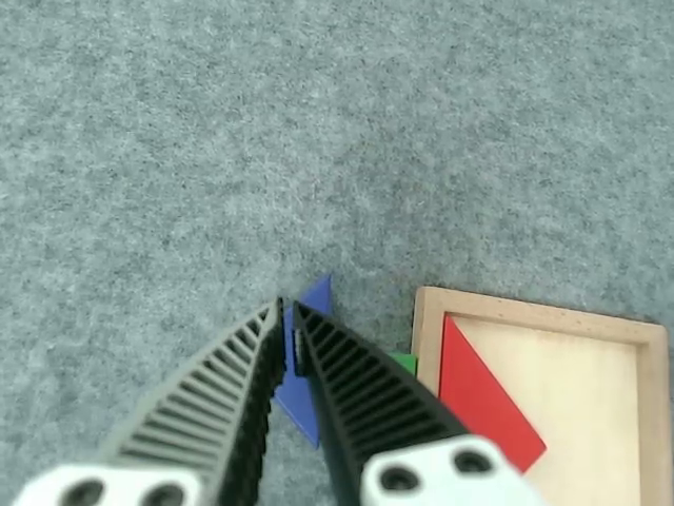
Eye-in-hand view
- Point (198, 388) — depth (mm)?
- 92 millimeters
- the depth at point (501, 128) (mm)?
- 243 millimeters
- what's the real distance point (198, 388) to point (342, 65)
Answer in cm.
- 19 centimeters
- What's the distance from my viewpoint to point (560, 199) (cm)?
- 24 centimeters
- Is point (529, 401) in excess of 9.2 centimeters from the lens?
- yes
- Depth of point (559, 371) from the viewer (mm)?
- 215 millimeters
